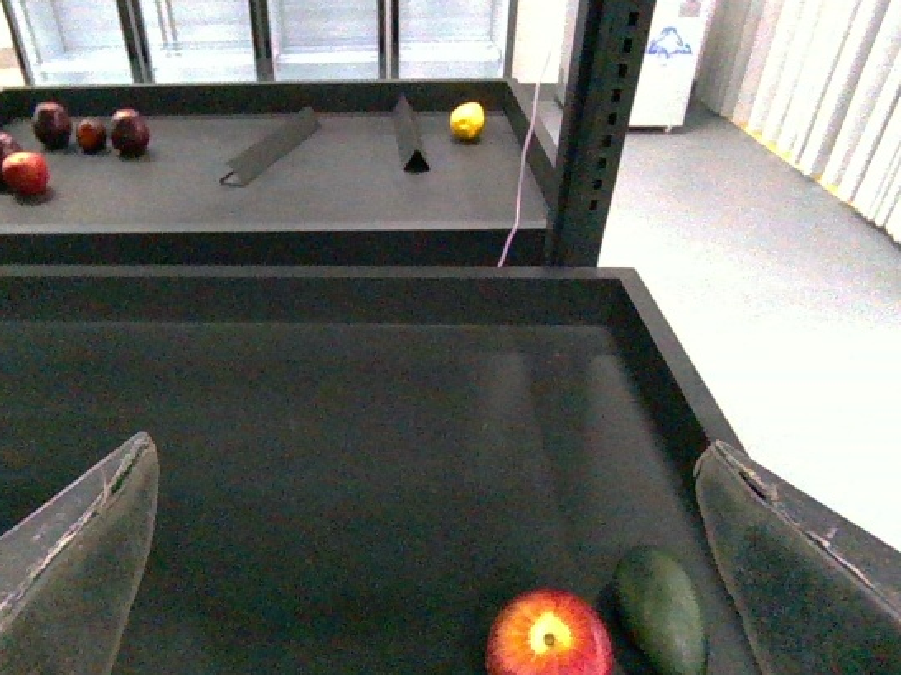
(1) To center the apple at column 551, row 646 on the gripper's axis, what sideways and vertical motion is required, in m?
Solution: right by 0.103 metres; down by 0.313 metres
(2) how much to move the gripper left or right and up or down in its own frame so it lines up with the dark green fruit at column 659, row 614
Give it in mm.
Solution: right by 185 millimetres; down by 328 millimetres
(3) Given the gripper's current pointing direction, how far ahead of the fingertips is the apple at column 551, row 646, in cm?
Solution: 17.4 centimetres
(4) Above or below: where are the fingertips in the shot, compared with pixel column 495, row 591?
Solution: above
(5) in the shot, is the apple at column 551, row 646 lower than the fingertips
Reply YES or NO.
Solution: YES
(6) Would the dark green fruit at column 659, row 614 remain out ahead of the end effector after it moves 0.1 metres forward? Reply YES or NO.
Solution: YES
